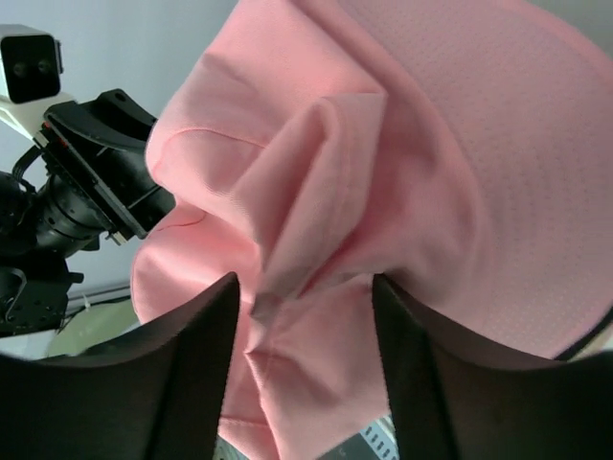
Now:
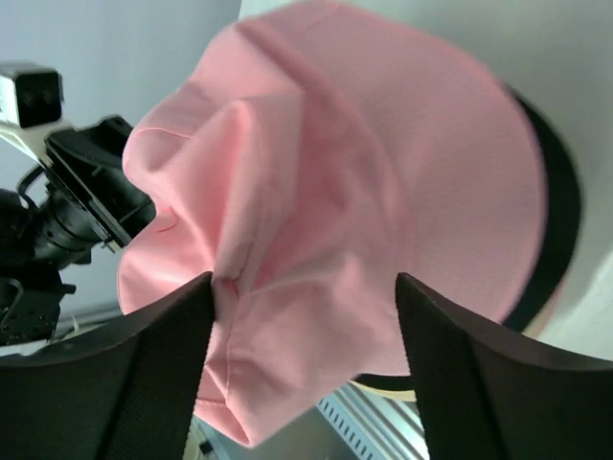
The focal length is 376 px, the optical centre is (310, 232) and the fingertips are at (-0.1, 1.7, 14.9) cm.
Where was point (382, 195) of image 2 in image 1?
[458, 193]
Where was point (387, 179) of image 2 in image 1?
[466, 178]
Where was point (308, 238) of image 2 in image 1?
[368, 245]
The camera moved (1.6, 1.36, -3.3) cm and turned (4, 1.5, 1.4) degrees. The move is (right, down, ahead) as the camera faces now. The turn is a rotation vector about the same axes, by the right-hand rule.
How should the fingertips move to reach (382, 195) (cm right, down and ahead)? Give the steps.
Match in image 1: (458, 193)
Lens distortion: small
Without the rotation = (458, 193) rotated by (-4, -1.5, -1.4) degrees = (445, 216)
Parallax in x = 445 - 382 = 63 px
Pixels from centre = 445 - 310 = 135 px
Depth = (focal length * move right - pixels from centre * move ahead) / parallax = (376 * 1.6 - 135 * (-3.3)) / 63 = (601.6 - (-445.5)) / 63 = 1047.1 / 63 = 16.6 cm
Right of the camera = (x - centre x) * depth / focal length = (382 - 310) * 16.6 / 376 = 3.2 cm
Down from the camera = (y - centre y) * depth / focal length = (195 - 232) * 16.6 / 376 = -1.6 cm
Offset = (right, down, depth) - fingertips = (3.2, -1.6, 16.6) - (-0.1, 1.7, 14.9) = (3.3, -3.3, 1.7) cm
Would the fingertips close on that exact spot? no
